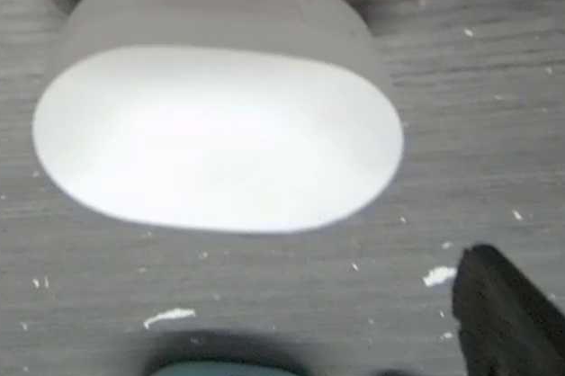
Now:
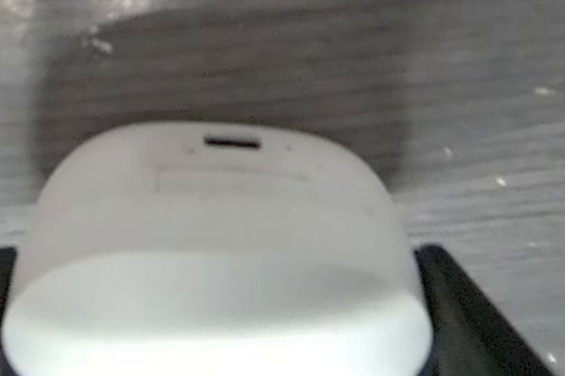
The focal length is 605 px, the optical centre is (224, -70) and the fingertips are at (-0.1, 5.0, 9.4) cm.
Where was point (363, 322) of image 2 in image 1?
[346, 128]
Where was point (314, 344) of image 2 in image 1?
[303, 148]
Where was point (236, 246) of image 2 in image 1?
[228, 49]
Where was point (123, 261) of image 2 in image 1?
[131, 59]
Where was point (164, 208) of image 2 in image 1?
[172, 16]
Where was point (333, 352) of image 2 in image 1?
[320, 155]
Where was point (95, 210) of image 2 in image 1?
[106, 21]
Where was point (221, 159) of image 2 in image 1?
out of view
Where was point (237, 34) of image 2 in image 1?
out of view
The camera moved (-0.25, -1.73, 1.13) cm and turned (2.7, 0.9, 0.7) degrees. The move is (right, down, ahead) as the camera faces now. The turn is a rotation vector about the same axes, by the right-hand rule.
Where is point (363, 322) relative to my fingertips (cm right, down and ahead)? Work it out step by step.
In image 1: (346, 128)
Lens distortion: small
Without the rotation = (346, 128) rotated by (-2.7, -0.9, -0.7) degrees = (341, 158)
Parallax in y = 158 - 322 = -164 px
Pixels from centre = 158 - (-70) = 228 px
Depth = (focal length · move down - pixels from centre · move ahead) / parallax = (605 · (-1.73) - 228 · 1.13) / (-164) = (-1046.65 - 257.64) / (-164) = -1304.29 / (-164) = 8.0 cm
Right of the camera ≈ 1.9 cm
Down from the camera ≈ 4.9 cm
Offset = (right, down, depth) - fingertips = (1.9, 4.9, 8.0) - (-0.1, 5.0, 9.4) = (2.0, -0.1, -1.4) cm
Is that point where the fingertips would close? yes
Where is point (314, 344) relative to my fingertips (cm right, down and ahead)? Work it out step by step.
In image 1: (303, 148)
Lens distortion: small
Without the rotation = (303, 148) rotated by (-2.7, -0.9, -0.7) degrees = (298, 179)
Parallax in y = 179 - 344 = -165 px
Pixels from centre = 179 - (-70) = 249 px
Depth = (focal length · move down - pixels from centre · move ahead) / parallax = (605 · (-1.73) - 249 · 1.13) / (-165) = (-1046.65 - 281.37) / (-165) = -1328.02 / (-165) = 8.0 cm
Right of the camera ≈ 1.2 cm
Down from the camera ≈ 5.2 cm
Offset = (right, down, depth) - fingertips = (1.2, 5.2, 8.0) - (-0.1, 5.0, 9.4) = (1.3, 0.2, -1.4) cm
Is that point where the fingertips would close? yes
